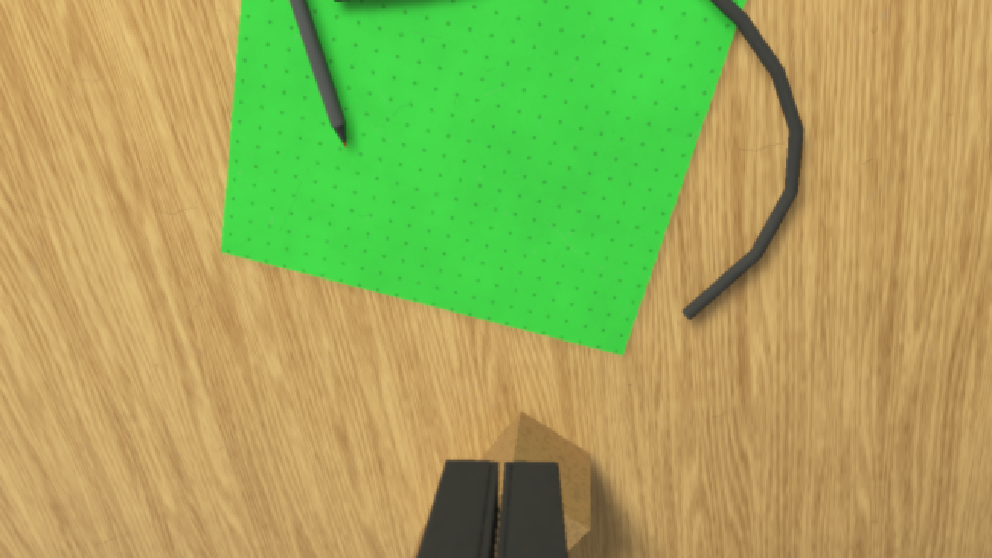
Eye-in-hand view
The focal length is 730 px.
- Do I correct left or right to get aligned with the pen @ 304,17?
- left
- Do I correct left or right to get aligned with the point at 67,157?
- left
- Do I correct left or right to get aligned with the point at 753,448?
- right
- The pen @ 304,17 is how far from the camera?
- 13.3 inches
